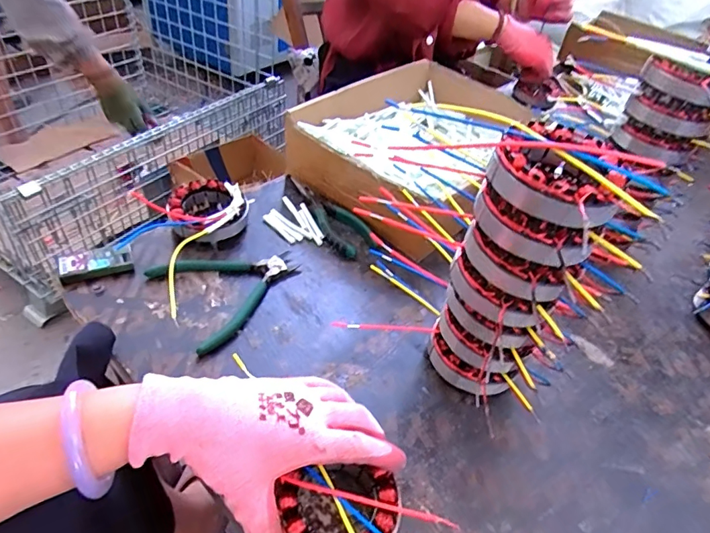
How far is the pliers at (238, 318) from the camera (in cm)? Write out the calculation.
Edge pixels: (144, 273), (298, 265)
True size parallel to the image plane ≈ 15.8 cm
Size in the image = √((298 - 144)² + (273 - 265)²) = 154 px
Focal length ≈ 470 px
Depth = focal length × true size / size in the image = 470 × 15.8 / 154 = 48.2 cm
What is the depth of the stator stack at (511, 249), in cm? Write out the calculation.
Edge pixels: (565, 158), (456, 388)
True size parallel to the image plane ≈ 20.3 cm
Size in the image = √((565 - 456)² + (388 - 158)²) = 255 px
Depth = focal length × true size / size in the image = 470 × 20.3 / 255 = 37.4 cm
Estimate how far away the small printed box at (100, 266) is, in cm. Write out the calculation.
Edge pixels: (58, 270), (132, 256)
True size parallel to the image plane ≈ 7.7 cm
Size in the image = √((132 - 58)² + (270 - 256)²) = 75 px
Depth = focal length × true size / size in the image = 470 × 7.7 / 75 = 48.3 cm
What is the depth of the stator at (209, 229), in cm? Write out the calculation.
Edge pixels: (237, 183), (175, 322)
True size parallel to the image plane ≈ 16.7 cm
Size in the image = √((237 - 175)² + (322 - 183)²) = 152 px
Depth = focal length × true size / size in the image = 470 × 16.7 / 152 = 51.6 cm
